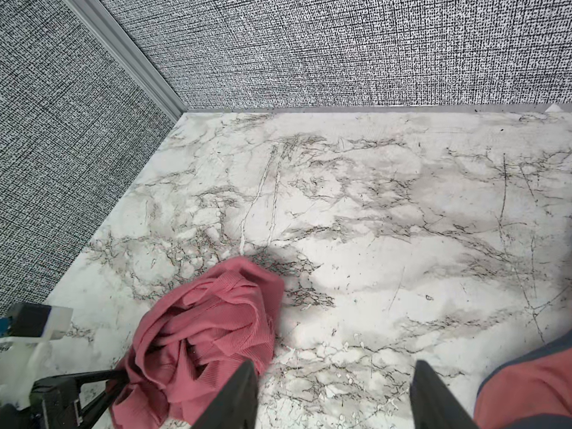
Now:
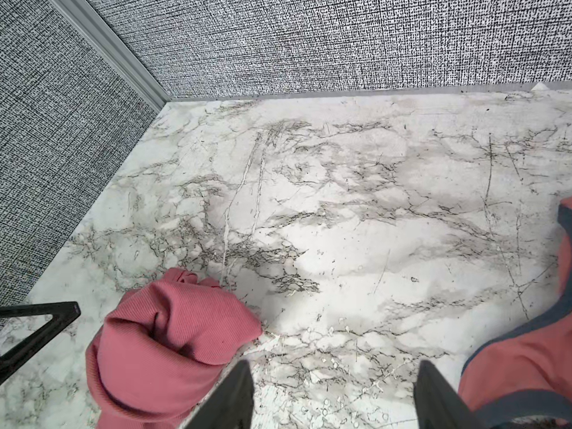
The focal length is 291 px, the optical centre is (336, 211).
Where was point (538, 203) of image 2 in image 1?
[553, 225]
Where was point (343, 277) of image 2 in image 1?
[358, 292]
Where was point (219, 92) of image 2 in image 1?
[235, 104]
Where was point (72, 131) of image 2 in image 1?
[93, 140]
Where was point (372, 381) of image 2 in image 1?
[387, 398]
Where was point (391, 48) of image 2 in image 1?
[406, 67]
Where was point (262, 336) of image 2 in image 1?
[277, 349]
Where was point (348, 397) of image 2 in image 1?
[363, 413]
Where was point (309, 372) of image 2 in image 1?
[324, 386]
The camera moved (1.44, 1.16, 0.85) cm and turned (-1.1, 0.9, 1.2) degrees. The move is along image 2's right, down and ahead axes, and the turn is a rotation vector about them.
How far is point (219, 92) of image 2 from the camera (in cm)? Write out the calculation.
Match in image 1: (235, 104)
Lens distortion: small, but non-square pixels can throw off triangulation
Depth ≈ 66.8 cm
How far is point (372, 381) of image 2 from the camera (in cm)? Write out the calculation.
Match in image 1: (387, 398)
Lens distortion: small, but non-square pixels can throw off triangulation
Depth ≈ 28.8 cm
